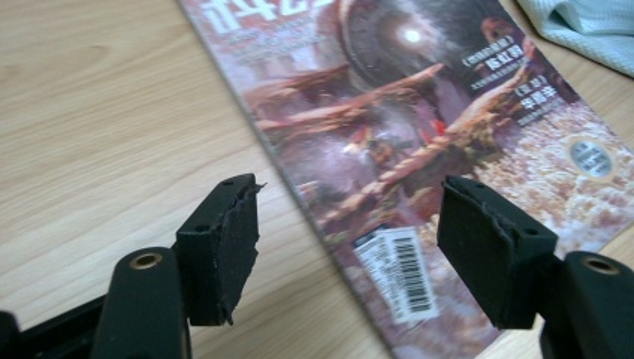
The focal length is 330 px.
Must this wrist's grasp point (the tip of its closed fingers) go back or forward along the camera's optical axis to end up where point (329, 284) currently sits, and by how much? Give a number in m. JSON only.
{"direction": "forward", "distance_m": 0.029}

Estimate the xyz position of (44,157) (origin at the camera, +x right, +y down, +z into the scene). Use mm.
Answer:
(-127, -10, 150)

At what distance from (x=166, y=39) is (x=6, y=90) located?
0.08 m

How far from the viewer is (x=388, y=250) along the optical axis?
0.15 meters

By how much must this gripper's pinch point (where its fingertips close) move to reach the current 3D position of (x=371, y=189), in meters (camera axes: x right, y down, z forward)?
(0.018, -0.003, 0.053)

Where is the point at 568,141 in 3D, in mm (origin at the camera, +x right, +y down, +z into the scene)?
(149, -23, 191)

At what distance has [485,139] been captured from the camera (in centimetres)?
18.4

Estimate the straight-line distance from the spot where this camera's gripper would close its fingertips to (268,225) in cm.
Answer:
5.1

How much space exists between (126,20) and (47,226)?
13.1 cm

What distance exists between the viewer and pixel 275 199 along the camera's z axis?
15.7 cm

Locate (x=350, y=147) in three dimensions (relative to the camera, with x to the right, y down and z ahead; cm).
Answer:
(1.8, -1.8, 17.6)

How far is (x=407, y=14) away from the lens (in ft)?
0.74

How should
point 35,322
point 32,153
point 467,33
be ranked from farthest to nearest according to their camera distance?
point 467,33 > point 32,153 > point 35,322

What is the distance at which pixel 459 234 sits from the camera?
8.6 cm

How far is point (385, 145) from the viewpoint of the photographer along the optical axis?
0.587 feet

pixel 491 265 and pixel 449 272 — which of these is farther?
pixel 449 272

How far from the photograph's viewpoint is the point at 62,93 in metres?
0.17

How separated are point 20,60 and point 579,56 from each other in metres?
0.36

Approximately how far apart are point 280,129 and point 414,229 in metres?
0.09

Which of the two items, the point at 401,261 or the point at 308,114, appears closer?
the point at 401,261

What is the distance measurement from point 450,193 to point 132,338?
7.9 centimetres

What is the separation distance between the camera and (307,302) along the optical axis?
13.8 centimetres

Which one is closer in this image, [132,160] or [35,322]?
[35,322]

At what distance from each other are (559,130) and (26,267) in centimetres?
27.6

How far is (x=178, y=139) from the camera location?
16.4 cm

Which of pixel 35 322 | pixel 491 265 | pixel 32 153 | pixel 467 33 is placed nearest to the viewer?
pixel 491 265

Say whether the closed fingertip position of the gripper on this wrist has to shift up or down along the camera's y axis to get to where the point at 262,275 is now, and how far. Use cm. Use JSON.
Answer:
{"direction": "down", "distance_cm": 3.4}
